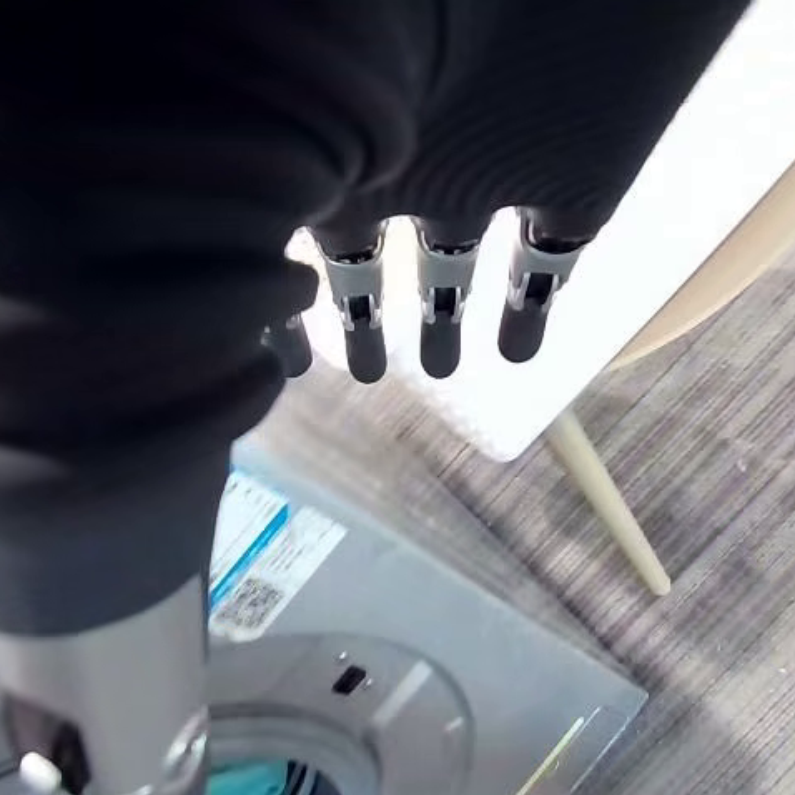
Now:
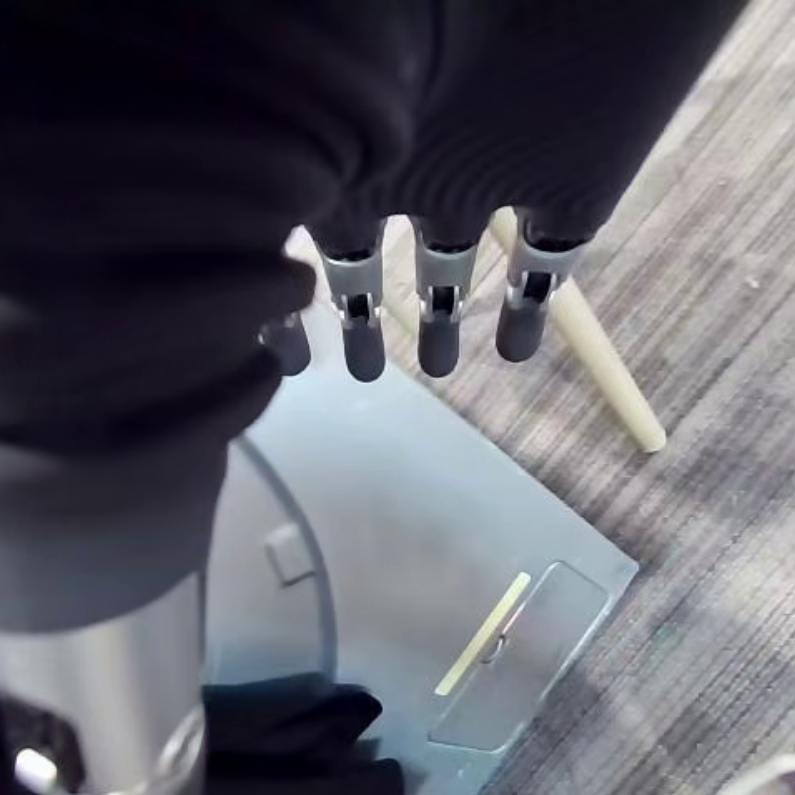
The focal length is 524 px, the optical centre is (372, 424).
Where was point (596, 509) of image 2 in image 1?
[613, 634]
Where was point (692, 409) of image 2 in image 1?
[691, 564]
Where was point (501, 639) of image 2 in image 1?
[558, 761]
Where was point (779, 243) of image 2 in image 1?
[763, 436]
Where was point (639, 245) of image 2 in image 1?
[653, 403]
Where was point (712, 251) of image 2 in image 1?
[712, 428]
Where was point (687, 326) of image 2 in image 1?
[689, 490]
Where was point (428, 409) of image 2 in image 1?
[552, 645]
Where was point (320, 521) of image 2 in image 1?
[478, 714]
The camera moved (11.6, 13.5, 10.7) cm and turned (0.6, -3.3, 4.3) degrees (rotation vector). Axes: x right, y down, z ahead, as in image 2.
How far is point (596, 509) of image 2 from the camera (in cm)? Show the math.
In image 1: (613, 634)
Lens distortion: small
Corrected for the turn = (613, 634) rotated by (-0.6, 3.3, -4.3) degrees = (668, 626)
Shift in y = 626 − 509 = 117 px
Pixels from centre = 626 − 424 = 202 px
Depth = (focal length × move down − pixels from centre × move ahead) ÷ shift = (524 × 13.5 − 202 × 10.7) ÷ 117 = (7074 − 2161.4) ÷ 117 = 4912.6 ÷ 117 = 42.0 cm
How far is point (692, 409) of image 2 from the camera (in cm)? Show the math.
In image 1: (691, 564)
Lens distortion: small
Corrected for the turn = (691, 564) rotated by (-0.6, 3.3, -4.3) degrees = (745, 549)
Shift in y = 549 − 409 = 140 px
Pixels from centre = 549 − 424 = 125 px
Depth = (focal length × move down − pixels from centre × move ahead) ÷ shift = (524 × 13.5 − 125 × 10.7) ÷ 140 = (7074 − 1337.5) ÷ 140 = 5736.5 ÷ 140 = 41.0 cm
